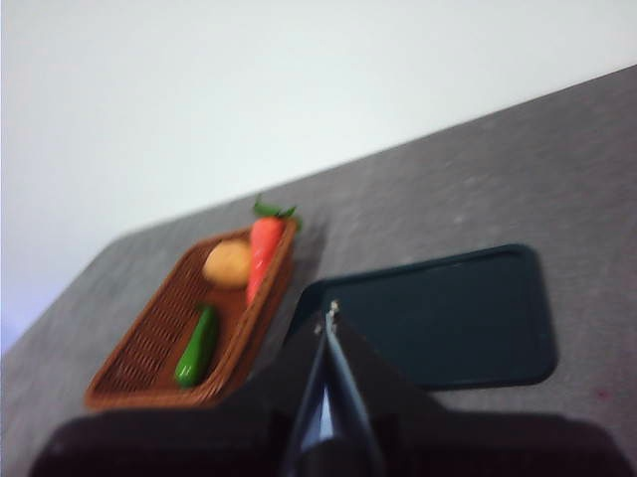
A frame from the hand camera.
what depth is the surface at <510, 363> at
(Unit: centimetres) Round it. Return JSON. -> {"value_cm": 36}
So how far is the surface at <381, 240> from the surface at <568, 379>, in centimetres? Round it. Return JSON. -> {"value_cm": 29}
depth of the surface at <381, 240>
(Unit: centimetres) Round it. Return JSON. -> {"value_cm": 58}
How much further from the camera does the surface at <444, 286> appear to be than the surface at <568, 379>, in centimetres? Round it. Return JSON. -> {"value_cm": 13}
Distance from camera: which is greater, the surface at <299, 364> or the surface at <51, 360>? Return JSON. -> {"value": "surface at <51, 360>"}
